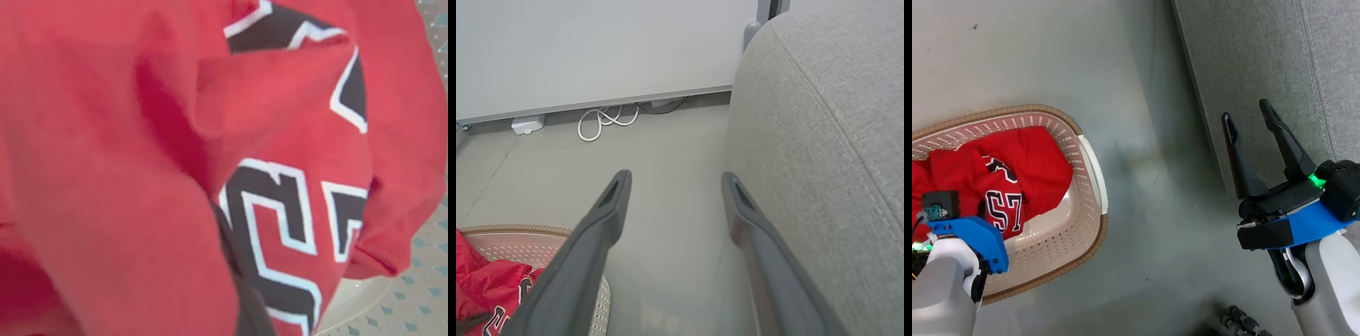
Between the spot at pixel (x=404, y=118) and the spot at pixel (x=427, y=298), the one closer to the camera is the spot at pixel (x=404, y=118).
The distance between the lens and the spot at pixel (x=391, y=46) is 6 in.
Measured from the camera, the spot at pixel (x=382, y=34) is 6 in away.
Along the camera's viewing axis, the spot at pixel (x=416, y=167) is 6 in out.
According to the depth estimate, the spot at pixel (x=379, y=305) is 8 in from the camera.
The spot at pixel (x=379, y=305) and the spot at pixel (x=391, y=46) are 5 in apart.
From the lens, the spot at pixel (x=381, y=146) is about 6 in away.
